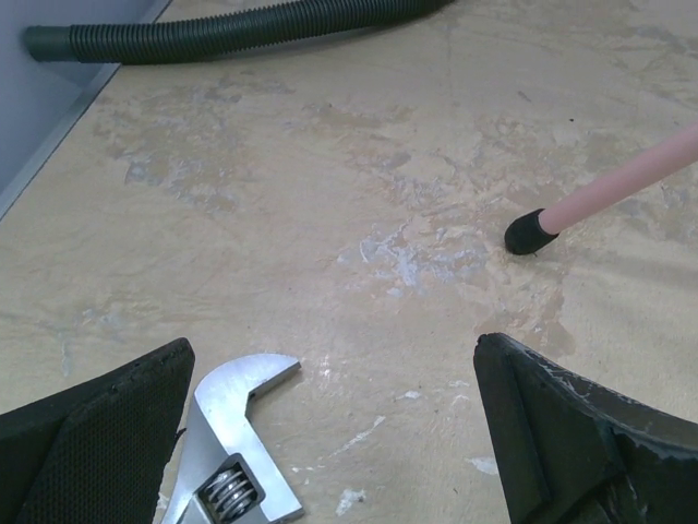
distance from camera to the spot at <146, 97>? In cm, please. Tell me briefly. 31.6 cm from the camera.
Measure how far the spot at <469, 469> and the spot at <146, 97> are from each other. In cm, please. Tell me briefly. About 29.7 cm, straight-line.
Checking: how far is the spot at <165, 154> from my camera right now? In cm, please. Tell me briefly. 28.8 cm or so.
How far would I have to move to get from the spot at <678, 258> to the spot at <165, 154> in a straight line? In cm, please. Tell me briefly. About 30.4 cm, straight-line.
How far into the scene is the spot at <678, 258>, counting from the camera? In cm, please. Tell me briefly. About 25.2 cm from the camera.
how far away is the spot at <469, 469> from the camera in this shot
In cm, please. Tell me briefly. Estimated at 19.3 cm.
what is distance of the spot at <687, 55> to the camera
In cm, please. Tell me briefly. Looks like 35.5 cm.
